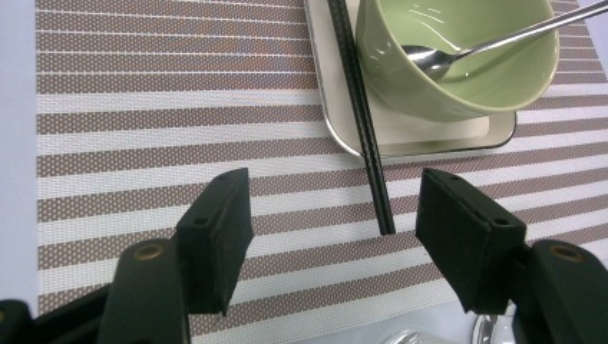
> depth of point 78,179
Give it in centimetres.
16.0 cm
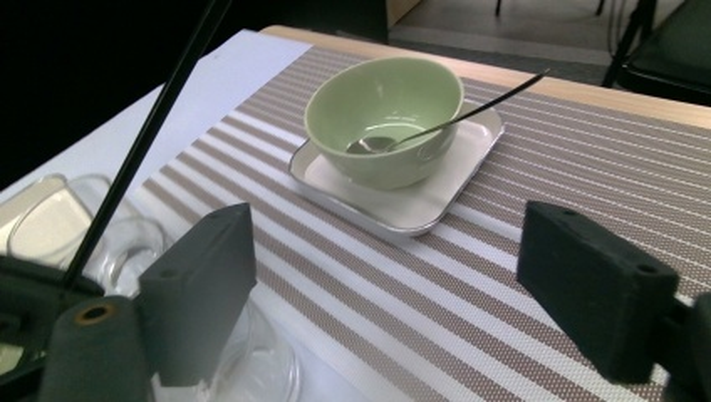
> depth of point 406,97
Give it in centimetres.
31.9 cm
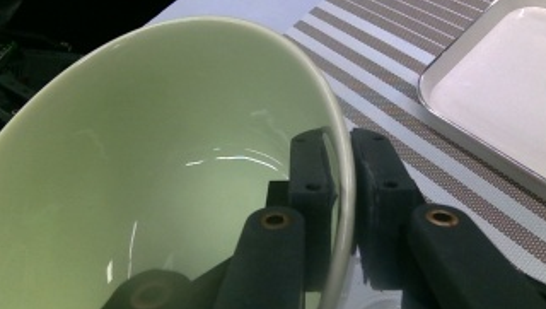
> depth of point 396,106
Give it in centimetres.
28.6 cm
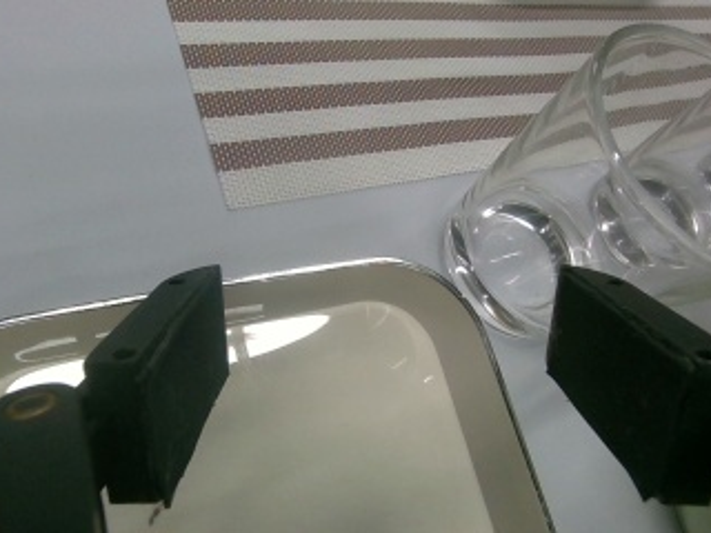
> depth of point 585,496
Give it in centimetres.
17.0 cm
